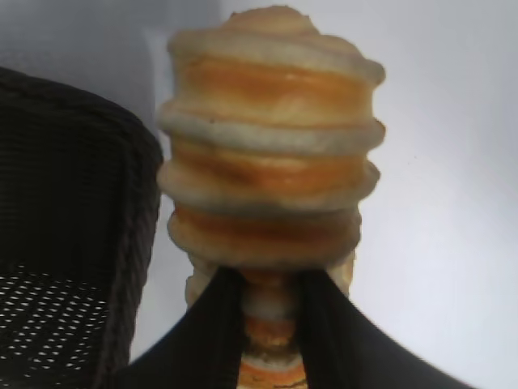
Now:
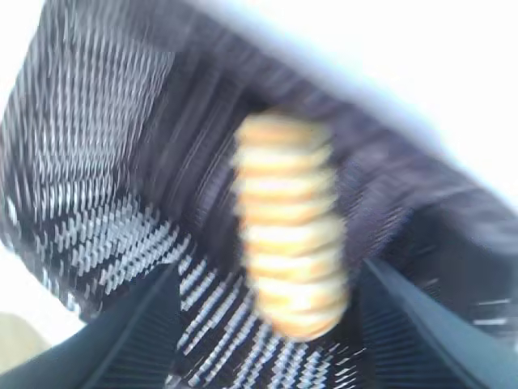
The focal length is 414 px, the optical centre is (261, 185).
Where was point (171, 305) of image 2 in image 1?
on the gripper
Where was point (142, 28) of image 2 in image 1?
out of view
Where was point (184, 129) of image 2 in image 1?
out of view
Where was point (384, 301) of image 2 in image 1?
on the gripper
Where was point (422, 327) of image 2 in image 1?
on the gripper
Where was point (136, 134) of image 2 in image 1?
out of view
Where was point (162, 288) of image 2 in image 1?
on the gripper
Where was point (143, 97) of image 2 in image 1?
out of view
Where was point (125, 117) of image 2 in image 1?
out of view
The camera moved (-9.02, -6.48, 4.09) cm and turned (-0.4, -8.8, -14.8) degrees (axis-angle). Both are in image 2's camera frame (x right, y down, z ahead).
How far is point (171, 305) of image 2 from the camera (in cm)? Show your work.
Same point in image 1: it moves with the camera, so can't triangulate
Depth ~ 11.1 cm
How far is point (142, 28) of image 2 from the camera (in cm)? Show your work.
Same point in image 1: out of view, so can't triangulate
Depth ~ 27.5 cm
